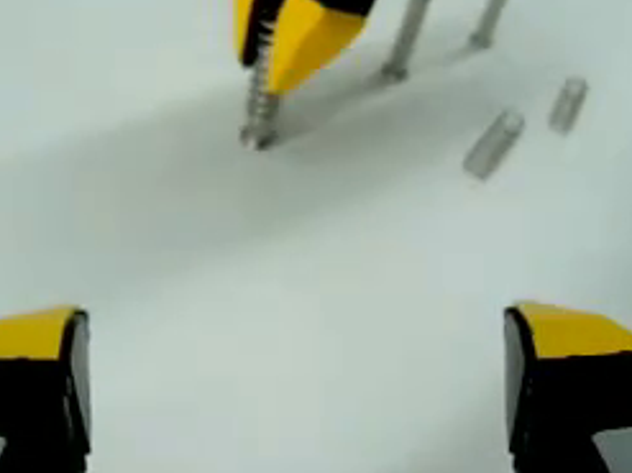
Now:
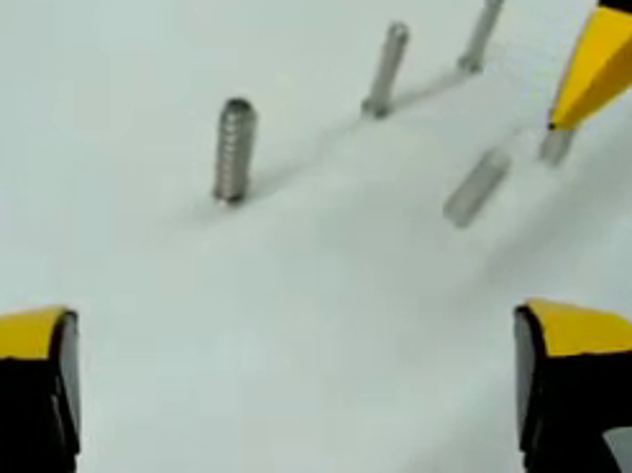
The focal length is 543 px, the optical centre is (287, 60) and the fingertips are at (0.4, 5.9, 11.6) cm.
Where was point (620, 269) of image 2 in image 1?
[629, 232]
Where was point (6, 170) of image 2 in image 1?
[22, 121]
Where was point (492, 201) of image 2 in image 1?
[508, 159]
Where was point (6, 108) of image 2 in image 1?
[26, 61]
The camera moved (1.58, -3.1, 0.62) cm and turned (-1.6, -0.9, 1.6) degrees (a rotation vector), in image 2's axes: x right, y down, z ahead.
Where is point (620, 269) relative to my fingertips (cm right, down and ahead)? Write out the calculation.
Same point in image 1: (629, 232)
Lens distortion: too large to triangulate
Depth by eye ≈ 23.2 cm
Right of the camera ≈ 17.5 cm
Down from the camera ≈ 11.0 cm
From the fingertips = (right, down, depth) - fingertips = (17.5, 11.0, 23.2) - (0.4, 5.9, 11.6) = (17.1, 5.1, 11.6) cm
Would closing now pinch that exact spot? no
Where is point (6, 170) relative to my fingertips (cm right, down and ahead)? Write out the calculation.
Same point in image 1: (22, 121)
Lens distortion: too large to triangulate
Depth by eye ≈ 23.7 cm
Right of the camera ≈ -13.8 cm
Down from the camera ≈ 5.4 cm
From the fingertips = (right, down, depth) - fingertips = (-13.8, 5.4, 23.7) - (0.4, 5.9, 11.6) = (-14.2, -0.5, 12.1) cm
Would closing now pinch that exact spot? no
